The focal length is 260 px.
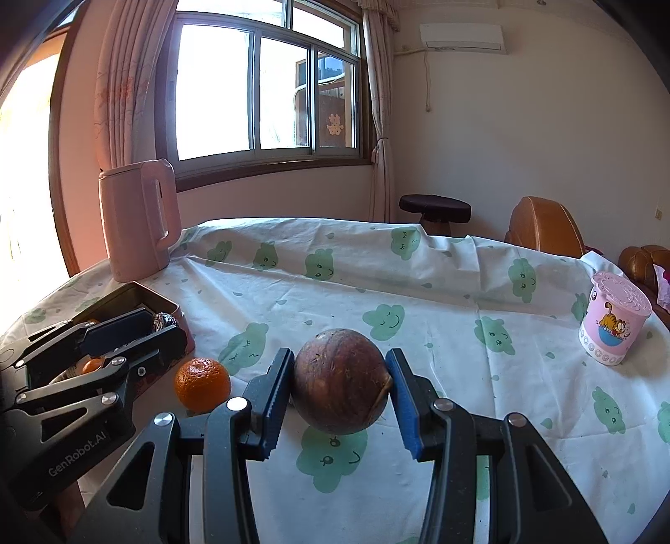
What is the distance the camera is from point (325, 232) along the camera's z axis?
380 millimetres

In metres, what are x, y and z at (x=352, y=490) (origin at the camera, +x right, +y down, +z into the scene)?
(0.009, 0.123, 0.120)

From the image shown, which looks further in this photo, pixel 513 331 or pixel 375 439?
pixel 513 331

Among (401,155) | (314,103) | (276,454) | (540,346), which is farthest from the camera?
(401,155)

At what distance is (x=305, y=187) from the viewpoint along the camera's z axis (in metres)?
1.644

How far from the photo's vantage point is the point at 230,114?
1115 mm

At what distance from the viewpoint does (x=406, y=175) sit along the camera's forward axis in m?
2.270

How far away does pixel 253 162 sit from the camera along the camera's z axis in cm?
131.3

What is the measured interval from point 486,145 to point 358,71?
1307 mm

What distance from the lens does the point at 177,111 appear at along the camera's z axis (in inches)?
33.92

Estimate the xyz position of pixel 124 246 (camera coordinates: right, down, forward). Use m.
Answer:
(-0.387, -0.076, 0.343)

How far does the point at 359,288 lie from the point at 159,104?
4.038 ft

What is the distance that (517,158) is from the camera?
5.252 feet

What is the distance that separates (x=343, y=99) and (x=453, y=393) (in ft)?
7.814

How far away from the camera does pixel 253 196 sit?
1.336m

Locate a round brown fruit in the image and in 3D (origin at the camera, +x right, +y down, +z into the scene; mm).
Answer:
[339,381], at (1, 35, 92)

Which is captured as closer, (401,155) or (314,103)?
(314,103)

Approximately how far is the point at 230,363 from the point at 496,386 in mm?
239
